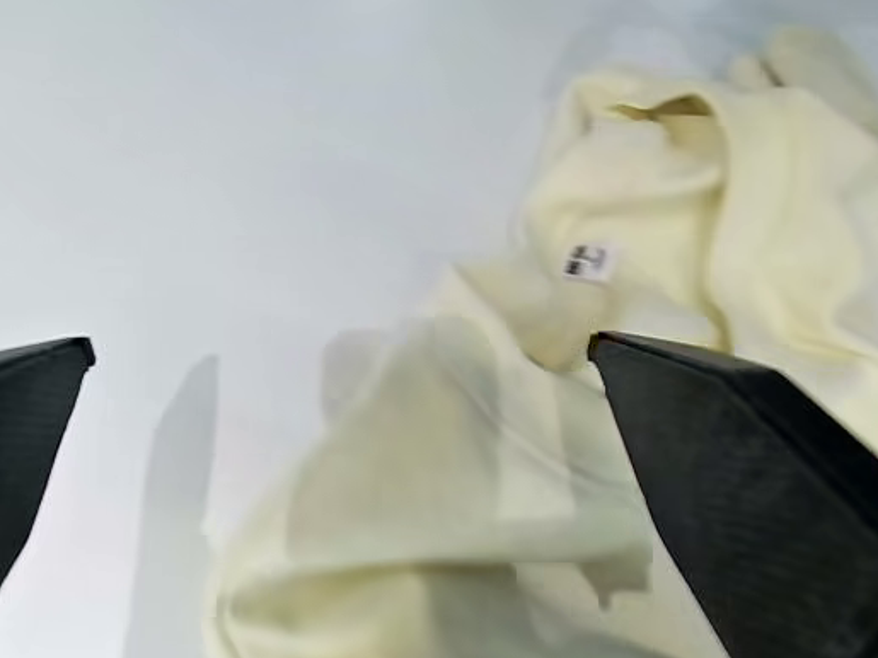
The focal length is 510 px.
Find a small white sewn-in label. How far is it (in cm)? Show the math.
Position in the image: (590, 261)
Edge pixels: (567, 257), (614, 265)
Apparent span = √((614 − 567)² + (265 − 257)²) = 48 px
Actual span ≈ 1.6 cm
Distance = focal length × actual span ÷ apparent span = 510 × 1.6 ÷ 48 = 17.0 cm
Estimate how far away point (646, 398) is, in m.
0.084
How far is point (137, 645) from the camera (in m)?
0.121
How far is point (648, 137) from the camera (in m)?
0.201
